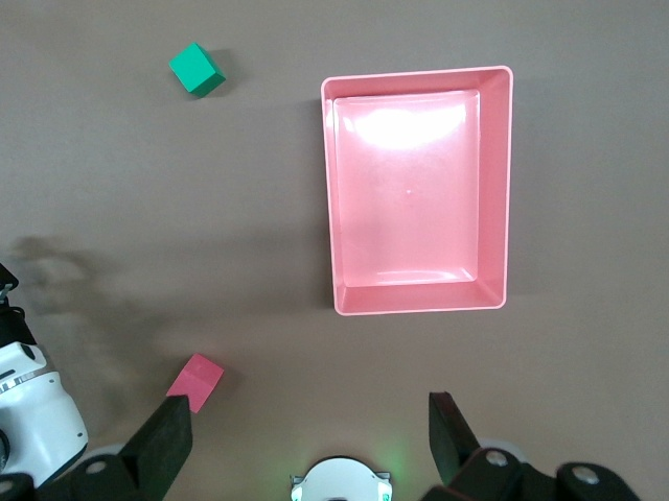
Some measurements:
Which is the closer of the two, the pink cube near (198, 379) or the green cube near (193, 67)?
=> The green cube
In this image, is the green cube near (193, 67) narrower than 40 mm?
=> Nope
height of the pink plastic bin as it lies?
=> 84 mm
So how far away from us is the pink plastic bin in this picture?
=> 623 mm
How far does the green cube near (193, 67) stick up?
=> 50 mm
